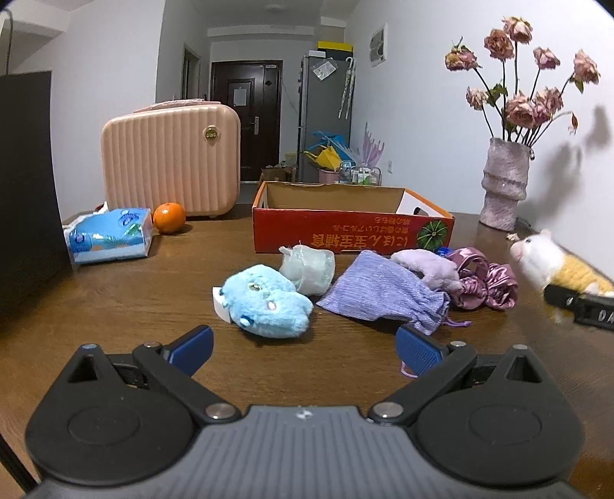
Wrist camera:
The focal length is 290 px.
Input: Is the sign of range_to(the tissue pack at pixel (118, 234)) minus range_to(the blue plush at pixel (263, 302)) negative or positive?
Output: Positive.
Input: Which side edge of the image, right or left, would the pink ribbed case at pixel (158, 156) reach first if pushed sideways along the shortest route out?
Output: Left.
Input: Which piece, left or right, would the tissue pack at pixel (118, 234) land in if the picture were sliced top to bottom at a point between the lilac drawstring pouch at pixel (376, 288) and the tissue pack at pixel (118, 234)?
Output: Left.
